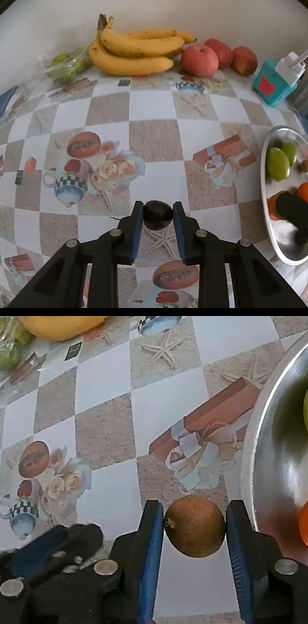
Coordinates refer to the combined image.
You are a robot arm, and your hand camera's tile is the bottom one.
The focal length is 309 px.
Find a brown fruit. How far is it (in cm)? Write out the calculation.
Pixel: (194, 526)
Edges: (194, 494), (194, 558)
Apparent size = 558 - 494 = 64 px
True size ≈ 2.6 cm
Distance from the camera = focal length · true size / apparent size = 309 · 2.6 / 64 = 12.6 cm
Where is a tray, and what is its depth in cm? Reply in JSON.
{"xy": [257, 437], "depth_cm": 17.4}
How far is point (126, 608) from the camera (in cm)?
6.7
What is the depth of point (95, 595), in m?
0.07
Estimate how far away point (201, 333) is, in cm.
26.0
